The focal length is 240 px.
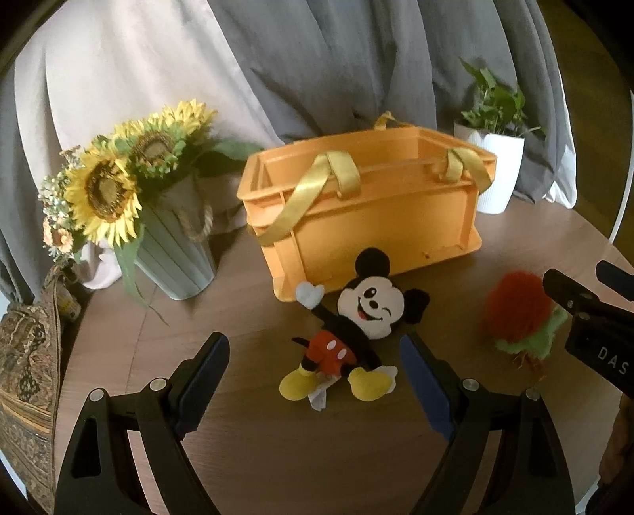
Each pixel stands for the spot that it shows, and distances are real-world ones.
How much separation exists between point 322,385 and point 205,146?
35.2 cm

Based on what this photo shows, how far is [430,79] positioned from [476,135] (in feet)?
0.45

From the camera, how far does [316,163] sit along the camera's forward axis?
192 mm

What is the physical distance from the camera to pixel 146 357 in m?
0.25

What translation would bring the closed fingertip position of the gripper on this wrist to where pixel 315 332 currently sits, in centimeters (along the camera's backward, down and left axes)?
(-12.0, 3.2, -0.1)

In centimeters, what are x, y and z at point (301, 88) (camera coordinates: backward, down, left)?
(-31.6, -29.1, 2.1)

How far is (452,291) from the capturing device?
0.823 feet

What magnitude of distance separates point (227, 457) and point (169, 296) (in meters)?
0.27

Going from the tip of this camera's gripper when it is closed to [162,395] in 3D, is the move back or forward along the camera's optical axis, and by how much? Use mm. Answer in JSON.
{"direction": "back", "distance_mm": 69}

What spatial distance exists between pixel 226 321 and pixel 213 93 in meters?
0.34

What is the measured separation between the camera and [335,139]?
329mm

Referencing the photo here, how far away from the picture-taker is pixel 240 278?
341mm

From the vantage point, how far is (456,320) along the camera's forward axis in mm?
223

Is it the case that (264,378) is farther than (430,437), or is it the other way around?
(264,378)

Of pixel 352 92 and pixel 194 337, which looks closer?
pixel 194 337

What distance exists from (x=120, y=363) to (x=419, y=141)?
22.54 inches

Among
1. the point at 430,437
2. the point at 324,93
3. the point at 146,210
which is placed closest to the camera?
the point at 430,437

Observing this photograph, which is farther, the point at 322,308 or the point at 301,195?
the point at 322,308

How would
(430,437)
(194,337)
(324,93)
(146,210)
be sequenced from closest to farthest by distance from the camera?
(430,437) → (146,210) → (194,337) → (324,93)

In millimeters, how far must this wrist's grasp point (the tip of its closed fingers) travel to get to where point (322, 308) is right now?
92

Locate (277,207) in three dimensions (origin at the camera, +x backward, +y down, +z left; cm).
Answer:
(-20.2, -5.2, 3.1)

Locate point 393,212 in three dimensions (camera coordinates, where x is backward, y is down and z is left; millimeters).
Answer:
(-233, -57, -80)

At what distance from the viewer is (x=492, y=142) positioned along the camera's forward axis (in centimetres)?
26.2

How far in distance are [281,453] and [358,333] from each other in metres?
0.12

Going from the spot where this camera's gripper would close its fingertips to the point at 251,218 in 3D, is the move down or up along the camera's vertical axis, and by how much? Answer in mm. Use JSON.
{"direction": "up", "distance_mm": 79}

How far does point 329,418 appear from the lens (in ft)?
0.59

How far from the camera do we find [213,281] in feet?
1.14
